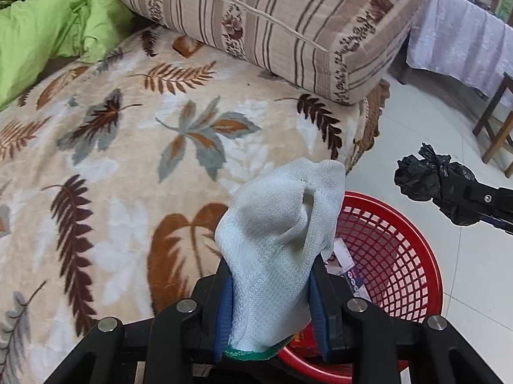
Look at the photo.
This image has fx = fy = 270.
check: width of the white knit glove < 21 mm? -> no
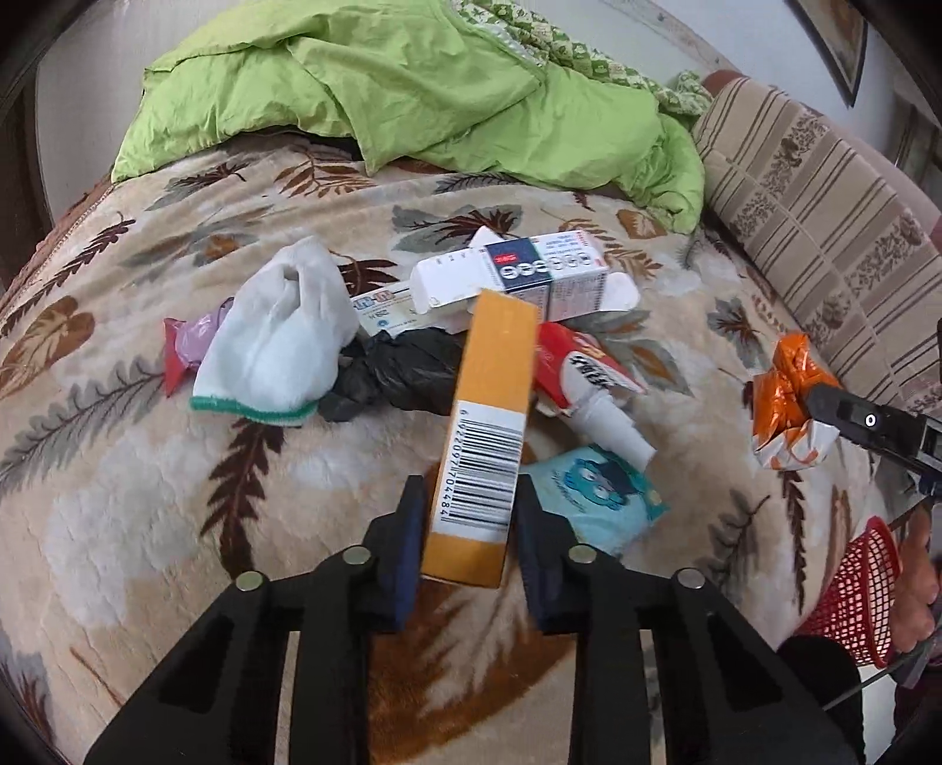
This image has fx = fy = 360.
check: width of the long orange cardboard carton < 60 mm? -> yes
